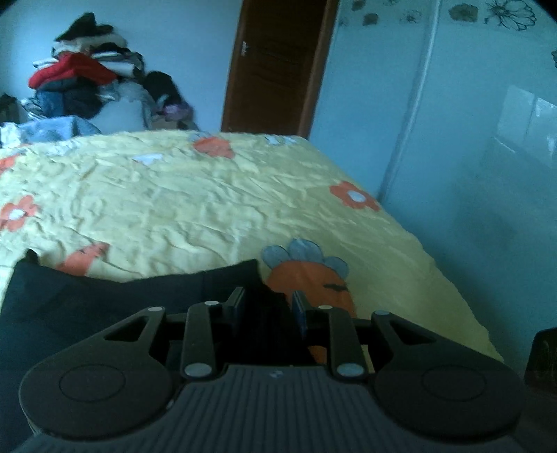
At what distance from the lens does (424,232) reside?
2.298ft

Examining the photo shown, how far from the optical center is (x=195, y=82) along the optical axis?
2.01 m

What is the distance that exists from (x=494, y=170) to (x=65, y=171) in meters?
0.95

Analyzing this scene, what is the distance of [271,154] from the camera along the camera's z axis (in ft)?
1.80

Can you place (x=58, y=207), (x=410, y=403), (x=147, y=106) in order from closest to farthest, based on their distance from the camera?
(x=410, y=403) → (x=58, y=207) → (x=147, y=106)

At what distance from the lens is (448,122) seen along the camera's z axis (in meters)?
0.57

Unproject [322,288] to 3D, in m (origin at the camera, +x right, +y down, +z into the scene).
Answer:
(0.048, 0.057, 0.264)

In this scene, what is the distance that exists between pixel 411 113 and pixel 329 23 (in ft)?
2.87

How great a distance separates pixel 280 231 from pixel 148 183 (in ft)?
0.76

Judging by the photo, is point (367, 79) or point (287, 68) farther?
point (287, 68)

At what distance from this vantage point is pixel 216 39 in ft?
5.99

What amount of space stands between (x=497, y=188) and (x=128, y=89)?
221.9 centimetres

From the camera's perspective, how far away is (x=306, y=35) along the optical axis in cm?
194.6

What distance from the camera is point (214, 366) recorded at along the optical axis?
0.202 ft

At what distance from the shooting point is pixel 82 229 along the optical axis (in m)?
0.27

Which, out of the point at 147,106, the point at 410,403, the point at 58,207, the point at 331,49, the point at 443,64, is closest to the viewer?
the point at 410,403

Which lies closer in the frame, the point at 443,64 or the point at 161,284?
the point at 161,284

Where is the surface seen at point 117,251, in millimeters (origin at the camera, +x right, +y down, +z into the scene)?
(-177, 20, 251)

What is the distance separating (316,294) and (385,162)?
774 millimetres

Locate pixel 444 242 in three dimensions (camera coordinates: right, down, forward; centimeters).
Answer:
(47.7, 2.6, 62.8)

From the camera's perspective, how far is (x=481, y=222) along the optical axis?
50.4 cm

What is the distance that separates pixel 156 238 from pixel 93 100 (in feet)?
5.89

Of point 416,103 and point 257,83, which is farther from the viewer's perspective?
point 257,83
